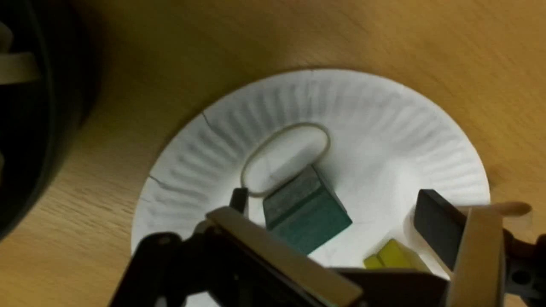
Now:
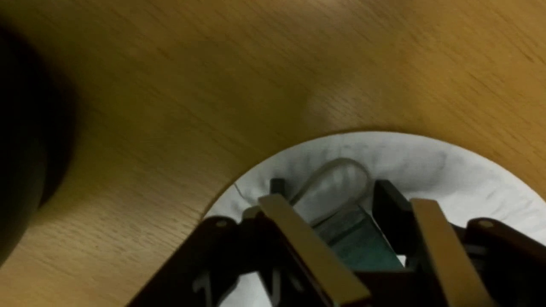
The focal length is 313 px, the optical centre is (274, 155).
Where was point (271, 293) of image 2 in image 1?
on the gripper
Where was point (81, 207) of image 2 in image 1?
[107, 140]
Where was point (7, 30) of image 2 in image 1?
out of view
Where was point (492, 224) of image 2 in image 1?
on the gripper
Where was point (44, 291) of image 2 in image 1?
[75, 225]
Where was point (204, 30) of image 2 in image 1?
out of view
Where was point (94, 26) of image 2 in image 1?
out of view
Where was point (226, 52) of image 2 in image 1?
out of view
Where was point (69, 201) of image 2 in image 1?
[95, 134]
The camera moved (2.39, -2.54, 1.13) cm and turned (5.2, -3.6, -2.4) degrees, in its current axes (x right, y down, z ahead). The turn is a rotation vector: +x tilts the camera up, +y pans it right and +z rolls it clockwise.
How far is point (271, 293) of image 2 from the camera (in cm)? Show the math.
Same point in image 1: it moves with the camera, so can't triangulate
Depth: about 11.2 cm
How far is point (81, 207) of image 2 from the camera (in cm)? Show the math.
Same point in image 1: (107, 140)
Lens distortion: small
Without the rotation = (107, 140) rotated by (-5.2, 3.6, 2.4) degrees = (132, 162)
Disparity in x = 132 - 81 = 51 px
Pixels from centre = 132 - 274 = -142 px
Depth = (focal length * move right - pixels from centre * move ahead) / disparity = (313 * 2.39 - (-142) * 1.13) / 51 = (748.07 - (-160.46)) / 51 = 908.53 / 51 = 17.8 cm
